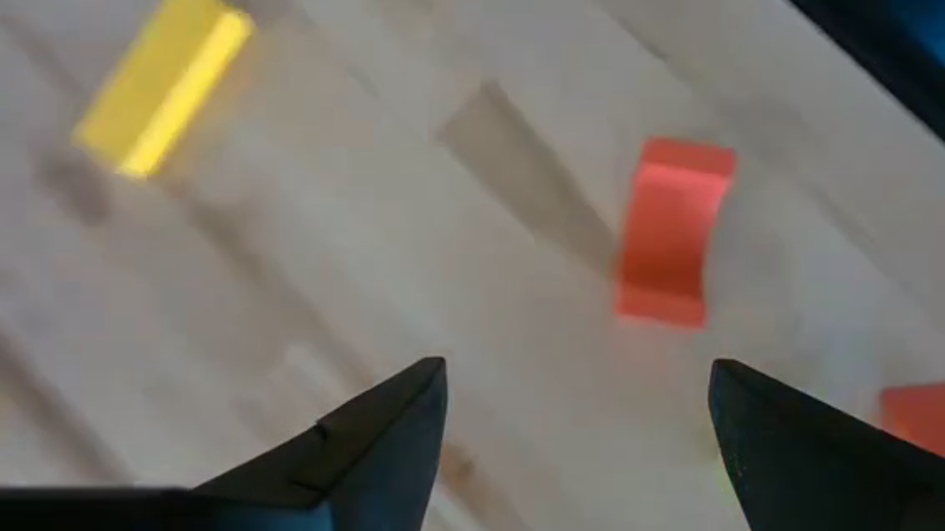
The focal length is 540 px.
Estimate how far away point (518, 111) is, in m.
0.214
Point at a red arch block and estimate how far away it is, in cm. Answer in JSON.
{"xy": [673, 231], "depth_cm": 19.7}
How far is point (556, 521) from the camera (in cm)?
20.8
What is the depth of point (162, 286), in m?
0.218
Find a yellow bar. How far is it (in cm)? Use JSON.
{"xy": [164, 79], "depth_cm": 20.5}
